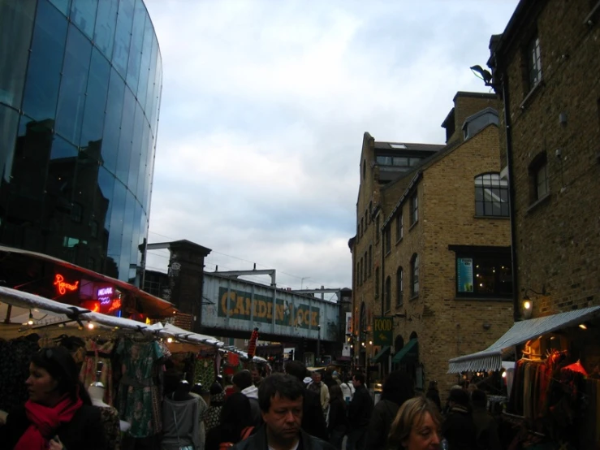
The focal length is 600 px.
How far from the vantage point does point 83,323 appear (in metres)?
8.65

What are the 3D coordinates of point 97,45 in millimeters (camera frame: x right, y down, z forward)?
(-5736, -5102, 17125)

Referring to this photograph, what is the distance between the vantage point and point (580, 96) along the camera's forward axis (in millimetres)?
10562

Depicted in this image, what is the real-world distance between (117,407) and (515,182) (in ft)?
31.8

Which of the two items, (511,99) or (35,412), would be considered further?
(511,99)

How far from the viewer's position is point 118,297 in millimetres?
17938

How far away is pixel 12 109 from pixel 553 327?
39.2 feet

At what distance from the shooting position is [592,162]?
1000cm

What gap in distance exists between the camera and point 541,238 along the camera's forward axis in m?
12.1

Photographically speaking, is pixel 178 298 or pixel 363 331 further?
pixel 363 331

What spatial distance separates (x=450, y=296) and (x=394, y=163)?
79.4 feet

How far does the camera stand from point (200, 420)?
8.34 metres

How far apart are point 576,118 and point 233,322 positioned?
28560mm

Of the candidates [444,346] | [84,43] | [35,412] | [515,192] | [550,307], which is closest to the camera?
[35,412]

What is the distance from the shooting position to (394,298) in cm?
2827

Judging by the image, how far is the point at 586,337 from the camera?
1017 cm

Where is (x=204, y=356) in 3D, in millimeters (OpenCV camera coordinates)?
(-2468, 3398, 15547)

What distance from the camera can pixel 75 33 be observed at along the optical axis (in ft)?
52.2

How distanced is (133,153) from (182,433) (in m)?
14.1

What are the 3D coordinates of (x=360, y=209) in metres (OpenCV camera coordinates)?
(4.34, -1.07, 43.03)

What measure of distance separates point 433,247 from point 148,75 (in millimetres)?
12238

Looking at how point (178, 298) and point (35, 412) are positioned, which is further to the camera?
point (178, 298)

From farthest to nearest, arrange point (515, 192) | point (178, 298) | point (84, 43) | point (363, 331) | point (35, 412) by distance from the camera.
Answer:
point (363, 331)
point (178, 298)
point (84, 43)
point (515, 192)
point (35, 412)
